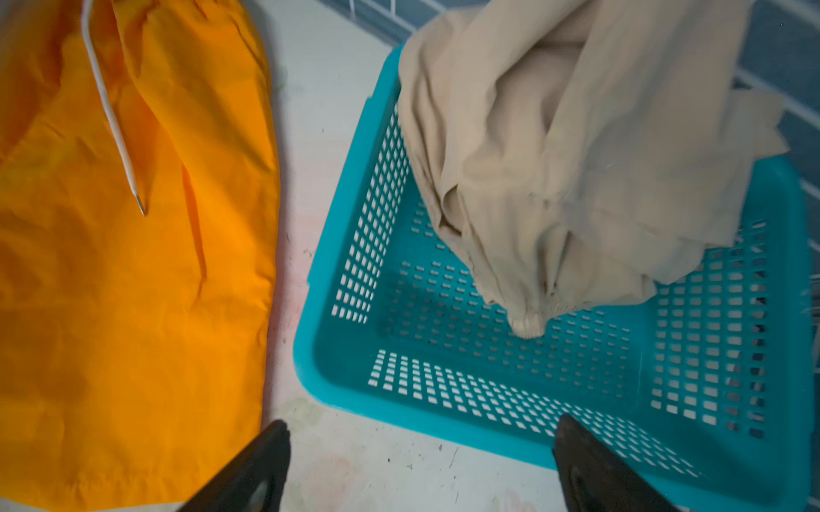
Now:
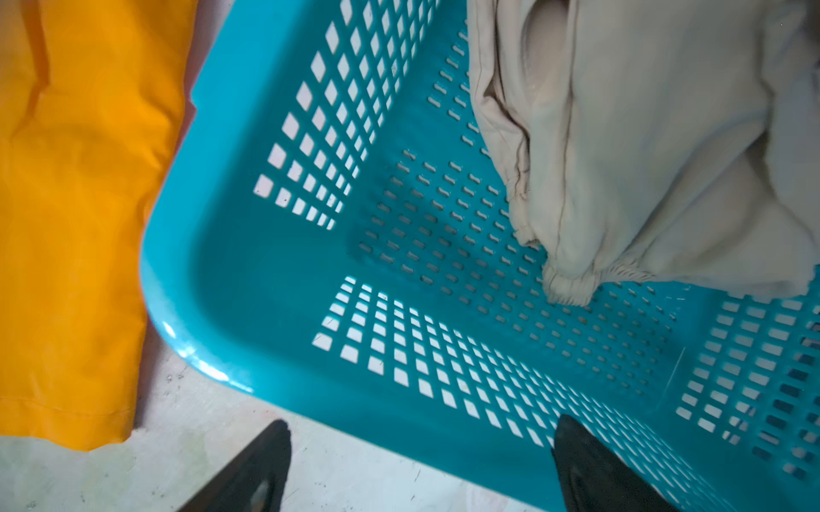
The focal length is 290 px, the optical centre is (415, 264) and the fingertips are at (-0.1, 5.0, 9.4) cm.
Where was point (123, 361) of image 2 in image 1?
[251, 432]
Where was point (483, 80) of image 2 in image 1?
[437, 219]
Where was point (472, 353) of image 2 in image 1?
[469, 384]
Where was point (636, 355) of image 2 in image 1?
[607, 366]
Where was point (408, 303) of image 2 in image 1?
[422, 359]
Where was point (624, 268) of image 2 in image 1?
[559, 304]
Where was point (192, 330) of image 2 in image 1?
[316, 379]
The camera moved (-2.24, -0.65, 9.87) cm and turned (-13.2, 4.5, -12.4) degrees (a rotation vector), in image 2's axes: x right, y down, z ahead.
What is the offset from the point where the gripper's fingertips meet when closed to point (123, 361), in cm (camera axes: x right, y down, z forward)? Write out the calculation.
Same point in image 1: (251, 432)
Lens distortion: small
Corrected for the turn = (251, 432) rotated by (13.2, -4.5, 12.4) degrees = (211, 320)
Parallax in x = 211 - 123 = 88 px
Pixels from centre = 211 - 415 = -204 px
Depth = (focal length × move right - pixels from centre × move ahead) / parallax = (290 × (-2.24) - (-204) × 9.87) / 88 = (-649.6 - (-2013.48)) / 88 = 1363.88 / 88 = 15.5 cm
Right of the camera ≈ -15.8 cm
Down from the camera ≈ 4.8 cm
From the fingertips = (right, down, depth) - fingertips = (-15.8, 4.8, 15.5) - (-0.1, 5.0, 9.4) = (-15.7, -0.2, 6.1) cm
Between the fingers? no
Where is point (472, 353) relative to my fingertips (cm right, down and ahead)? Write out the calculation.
Same point in image 1: (469, 384)
Lens distortion: small
Corrected for the turn = (469, 384) rotated by (13.2, -4.5, 12.4) degrees = (425, 317)
Parallax in x = 425 - 472 = -47 px
Pixels from centre = 425 - 415 = 10 px
Depth = (focal length × move right - pixels from centre × move ahead) / parallax = (290 × (-2.24) - 10 × 9.87) / (-47) = (-649.6 - 98.7) / (-47) = -748.3 / (-47) = 15.9 cm
Right of the camera ≈ 3.1 cm
Down from the camera ≈ 4.6 cm
From the fingertips = (right, down, depth) - fingertips = (3.1, 4.6, 15.9) - (-0.1, 5.0, 9.4) = (3.2, -0.4, 6.5) cm
Between the fingers? no
